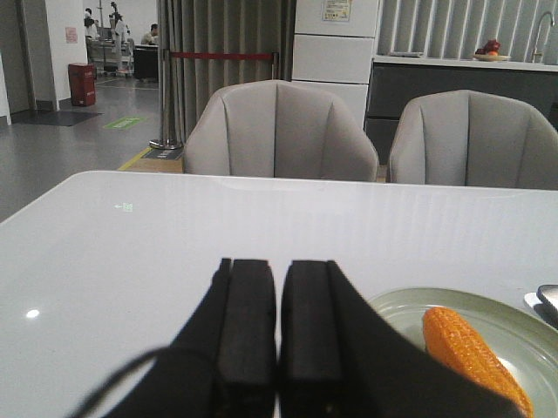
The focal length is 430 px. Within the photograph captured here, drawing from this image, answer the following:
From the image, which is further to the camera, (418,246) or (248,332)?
(418,246)

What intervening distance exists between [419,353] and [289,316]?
29mm

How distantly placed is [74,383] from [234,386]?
0.340 metres

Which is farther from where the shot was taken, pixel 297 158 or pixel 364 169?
pixel 297 158

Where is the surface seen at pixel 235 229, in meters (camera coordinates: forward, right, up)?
(0.643, -0.066, -0.060)

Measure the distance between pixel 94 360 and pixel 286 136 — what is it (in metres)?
0.855

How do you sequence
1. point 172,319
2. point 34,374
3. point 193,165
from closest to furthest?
point 34,374 → point 172,319 → point 193,165

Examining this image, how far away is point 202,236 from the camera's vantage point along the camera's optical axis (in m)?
0.615

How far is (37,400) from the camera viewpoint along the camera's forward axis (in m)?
0.330

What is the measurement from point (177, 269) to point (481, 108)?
39.04 inches

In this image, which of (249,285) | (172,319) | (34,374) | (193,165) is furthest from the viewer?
(193,165)

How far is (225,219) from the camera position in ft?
2.217

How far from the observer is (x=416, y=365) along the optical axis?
69 mm

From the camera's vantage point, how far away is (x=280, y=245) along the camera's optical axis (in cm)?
59.9

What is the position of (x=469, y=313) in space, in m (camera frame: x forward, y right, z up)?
(0.439, 0.193, -0.127)

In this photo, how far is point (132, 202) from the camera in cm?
72.4

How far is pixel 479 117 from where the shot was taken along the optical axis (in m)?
1.175

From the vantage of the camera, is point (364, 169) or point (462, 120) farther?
point (462, 120)

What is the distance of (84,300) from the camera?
45.7 cm

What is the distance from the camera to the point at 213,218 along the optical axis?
0.681 meters

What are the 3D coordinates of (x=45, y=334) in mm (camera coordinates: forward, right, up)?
(402, -218, -135)

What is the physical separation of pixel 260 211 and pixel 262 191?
0.101m
